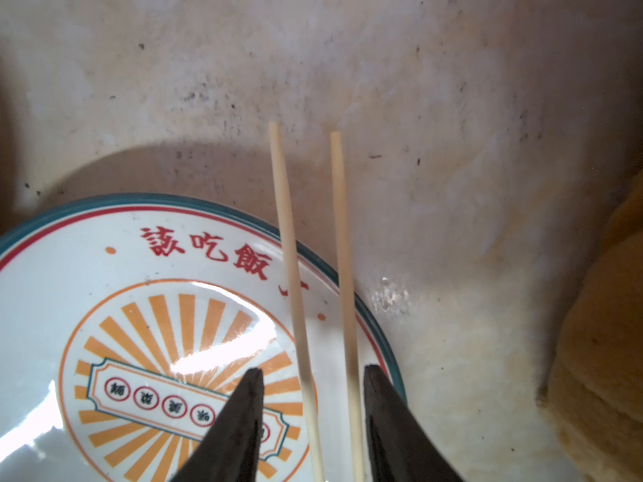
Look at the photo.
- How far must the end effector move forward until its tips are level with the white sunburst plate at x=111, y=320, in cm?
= 3
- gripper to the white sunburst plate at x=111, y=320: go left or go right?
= left
